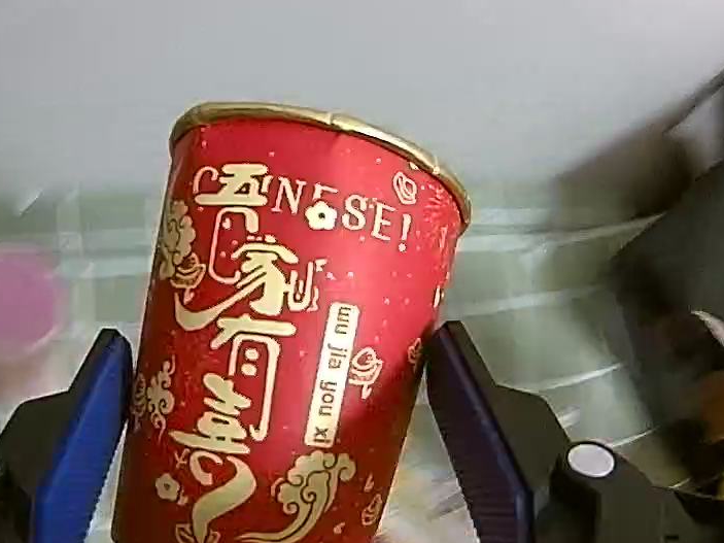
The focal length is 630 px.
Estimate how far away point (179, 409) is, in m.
0.101
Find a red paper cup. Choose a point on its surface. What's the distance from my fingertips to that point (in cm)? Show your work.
Where the fingertips would meet: at (276, 358), depth: about 13.1 cm
Red paper cup: at (289, 376), depth: about 9.9 cm
Ahead = object depth - fingertip depth = 9.9 - 13.1 = -3.2 cm
Right of the fingertips: about 0.2 cm
Down from the fingertips: about -0.5 cm
Total distance = sqrt(ahead^2 + right^2 + down^2) = sqrt((-3.2)^2 + 0.2^2 + (-0.5)^2) = 3.2 cm
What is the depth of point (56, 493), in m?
0.074
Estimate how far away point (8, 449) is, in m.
0.080
